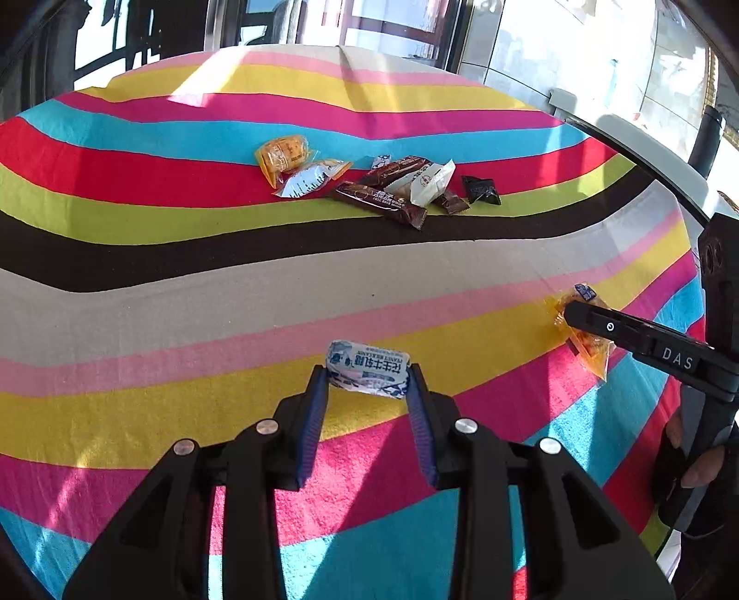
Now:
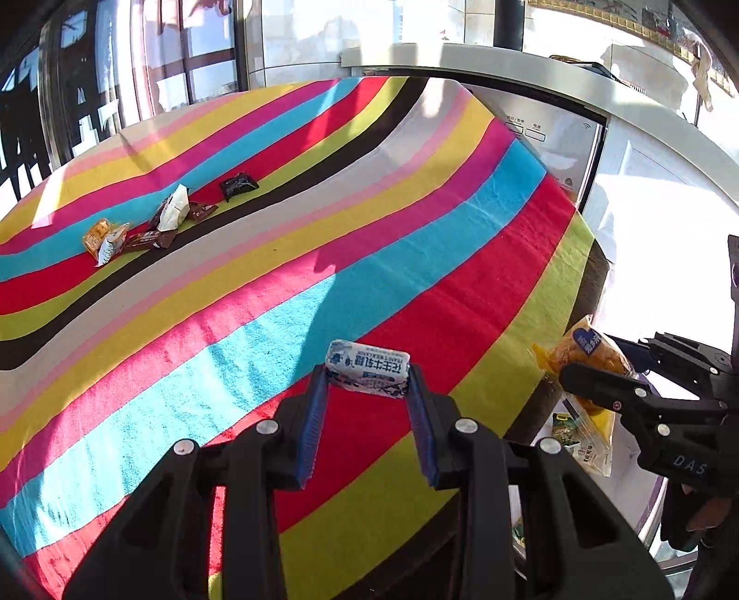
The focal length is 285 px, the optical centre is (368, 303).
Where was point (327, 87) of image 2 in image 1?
[551, 124]
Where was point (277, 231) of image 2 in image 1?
[553, 283]
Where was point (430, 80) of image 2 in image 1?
[655, 180]
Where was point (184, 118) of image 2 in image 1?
[420, 76]
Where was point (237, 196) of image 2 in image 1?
[481, 204]
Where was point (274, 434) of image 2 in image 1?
on the gripper
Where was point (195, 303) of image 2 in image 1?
[510, 349]
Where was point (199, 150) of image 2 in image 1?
[425, 120]
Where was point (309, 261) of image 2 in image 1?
hidden
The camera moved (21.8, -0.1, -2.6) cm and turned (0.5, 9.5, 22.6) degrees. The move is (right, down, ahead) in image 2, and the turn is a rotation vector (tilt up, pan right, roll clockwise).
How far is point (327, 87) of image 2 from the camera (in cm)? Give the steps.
In image 1: (551, 124)
Lens distortion: too large to triangulate
Depth ~ 46.4 cm
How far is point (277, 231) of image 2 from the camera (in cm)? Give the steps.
In image 1: (553, 283)
Lens distortion: too large to triangulate
Depth ~ 28.9 cm
